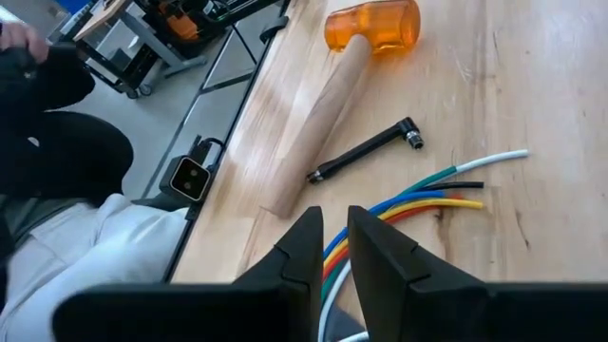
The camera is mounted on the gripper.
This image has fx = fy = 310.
> How far the fingers are from the black angled key at (366,153)?
17.7cm.
